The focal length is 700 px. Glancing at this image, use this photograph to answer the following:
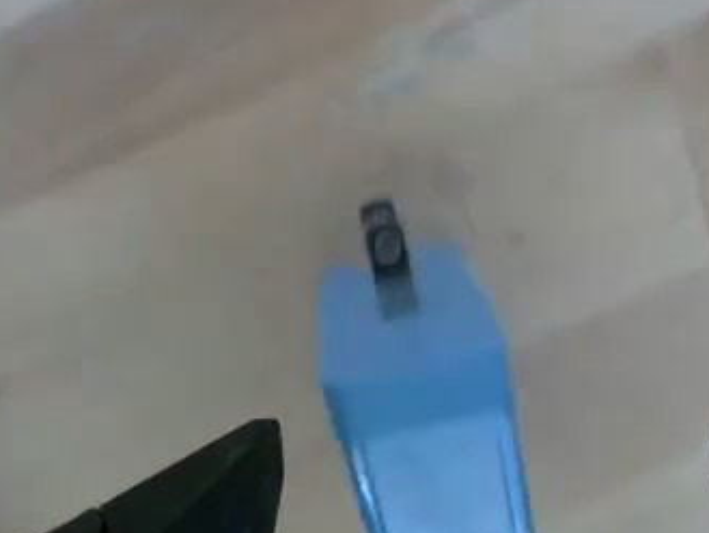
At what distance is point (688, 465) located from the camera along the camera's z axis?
169 millimetres

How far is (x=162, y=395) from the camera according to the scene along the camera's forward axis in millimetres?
157

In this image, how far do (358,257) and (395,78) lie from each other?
36mm

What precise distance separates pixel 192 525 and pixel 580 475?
0.398ft

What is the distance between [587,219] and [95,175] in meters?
0.098

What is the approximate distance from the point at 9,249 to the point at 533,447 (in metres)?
0.122

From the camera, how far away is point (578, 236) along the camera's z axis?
0.478ft

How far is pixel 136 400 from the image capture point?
0.157 metres

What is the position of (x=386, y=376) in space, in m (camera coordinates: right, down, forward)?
(0.005, 0.017, 0.104)

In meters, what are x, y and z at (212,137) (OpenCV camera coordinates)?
(-0.026, -0.024, 0.137)

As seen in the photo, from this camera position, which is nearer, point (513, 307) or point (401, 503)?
point (401, 503)

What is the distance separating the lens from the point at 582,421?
0.163 metres

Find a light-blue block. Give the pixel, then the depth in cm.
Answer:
(427,465), 11.0 cm

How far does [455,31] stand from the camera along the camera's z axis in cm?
13.1

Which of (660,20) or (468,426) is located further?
(660,20)

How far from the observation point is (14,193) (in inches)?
5.51

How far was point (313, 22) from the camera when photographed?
0.130 meters
